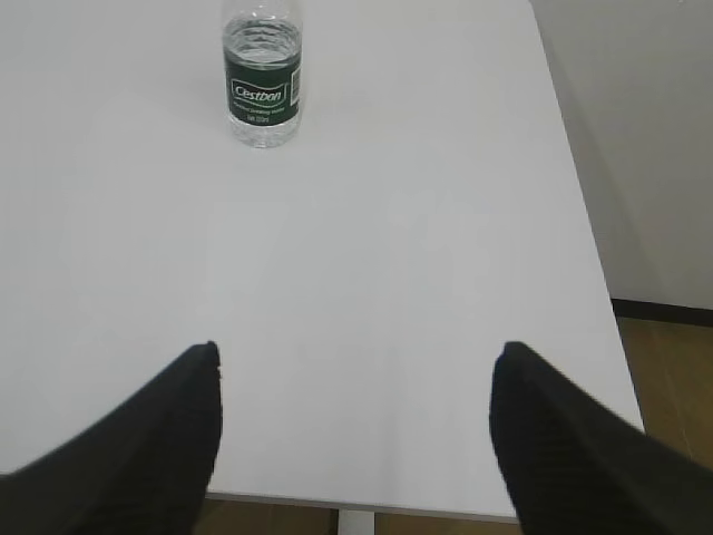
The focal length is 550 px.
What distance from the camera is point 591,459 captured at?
7.8cm

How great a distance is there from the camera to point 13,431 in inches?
12.26

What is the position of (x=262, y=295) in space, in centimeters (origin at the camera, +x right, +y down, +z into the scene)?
(-6.8, 3.4, 38.5)

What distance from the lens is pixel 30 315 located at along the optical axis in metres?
0.354

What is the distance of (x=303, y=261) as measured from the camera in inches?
16.05

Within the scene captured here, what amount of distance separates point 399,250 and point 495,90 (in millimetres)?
241

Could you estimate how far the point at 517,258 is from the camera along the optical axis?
1.422 feet

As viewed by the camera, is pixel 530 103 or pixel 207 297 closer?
pixel 207 297

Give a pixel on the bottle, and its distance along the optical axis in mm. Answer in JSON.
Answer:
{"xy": [262, 81], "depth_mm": 417}

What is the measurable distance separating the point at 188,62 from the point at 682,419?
1240mm

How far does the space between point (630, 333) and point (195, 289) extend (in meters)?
1.226

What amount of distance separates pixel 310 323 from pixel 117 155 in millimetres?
220

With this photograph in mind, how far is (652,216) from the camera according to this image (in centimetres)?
101.5

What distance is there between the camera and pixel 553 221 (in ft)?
1.516

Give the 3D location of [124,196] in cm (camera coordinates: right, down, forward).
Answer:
(-18.1, -3.9, 42.3)

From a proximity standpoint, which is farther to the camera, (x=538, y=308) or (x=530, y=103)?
(x=530, y=103)

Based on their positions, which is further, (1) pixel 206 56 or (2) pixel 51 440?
(1) pixel 206 56

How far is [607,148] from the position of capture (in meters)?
0.893
